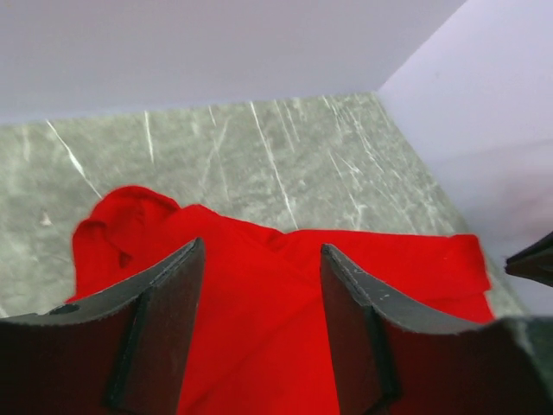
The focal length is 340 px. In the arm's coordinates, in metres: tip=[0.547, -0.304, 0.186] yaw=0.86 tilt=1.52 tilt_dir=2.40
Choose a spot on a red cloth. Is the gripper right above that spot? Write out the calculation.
Red cloth: pixel (260, 356)
Where the gripper would land: (164, 337)
Error right in the image ≈ 0.083 m
Error up in the image ≈ -0.003 m
Image right, in the arm's axes = (cos(yaw), sin(yaw)) = (cos(0.86), sin(0.86)) = (0.652, 0.758)
Image up, in the arm's axes = (-sin(yaw), cos(yaw)) = (-0.758, 0.652)
Move = error right × image right + error up × image up = 0.083 × (0.652, 0.758) + (-0.003) × (-0.758, 0.652) = (0.056, 0.061) m
Goal = tip + move = (0.547, -0.304) + (0.056, 0.061) = (0.603, -0.243) m
Distance to move = √(0.056² + 0.061²) = 0.083 m
Lined up (within 0.02 m)? 0.083 ≥ 0.02, so no
